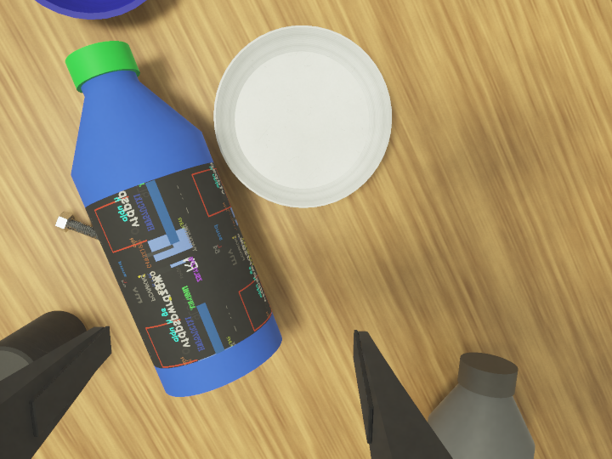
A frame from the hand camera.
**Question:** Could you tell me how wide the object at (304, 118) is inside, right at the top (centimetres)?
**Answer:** 9.3 cm

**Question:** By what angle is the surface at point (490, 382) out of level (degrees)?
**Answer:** 20 deg

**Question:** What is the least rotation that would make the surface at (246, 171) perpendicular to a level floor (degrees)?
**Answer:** 38 deg

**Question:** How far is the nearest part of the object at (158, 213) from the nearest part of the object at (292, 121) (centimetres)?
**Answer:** 0.7 cm

